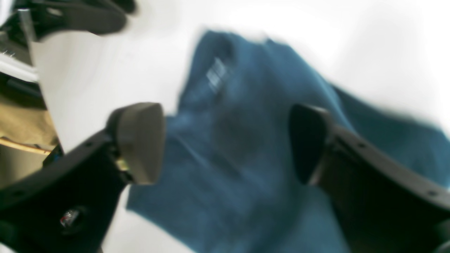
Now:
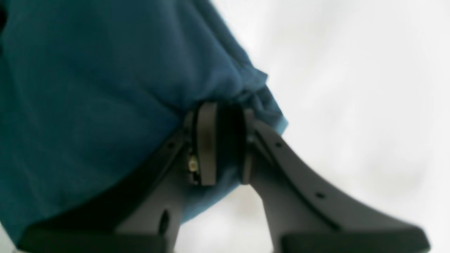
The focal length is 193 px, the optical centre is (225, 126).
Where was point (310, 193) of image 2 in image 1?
on the gripper
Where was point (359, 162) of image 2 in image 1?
out of view
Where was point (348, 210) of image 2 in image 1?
on the gripper
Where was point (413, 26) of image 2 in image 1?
out of view
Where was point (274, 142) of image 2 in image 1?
on the gripper
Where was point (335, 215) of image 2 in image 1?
on the gripper
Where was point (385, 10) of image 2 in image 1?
out of view
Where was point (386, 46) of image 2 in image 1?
out of view
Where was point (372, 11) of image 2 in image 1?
out of view
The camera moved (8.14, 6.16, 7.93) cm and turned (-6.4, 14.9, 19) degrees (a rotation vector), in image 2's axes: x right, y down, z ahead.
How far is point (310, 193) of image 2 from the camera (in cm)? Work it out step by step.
Match in image 1: it moves with the camera, so can't triangulate
Depth by eye ≈ 5.6 cm
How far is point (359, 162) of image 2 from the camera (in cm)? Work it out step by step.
Match in image 1: out of view, so can't triangulate
Depth by eye ≈ 13.5 cm
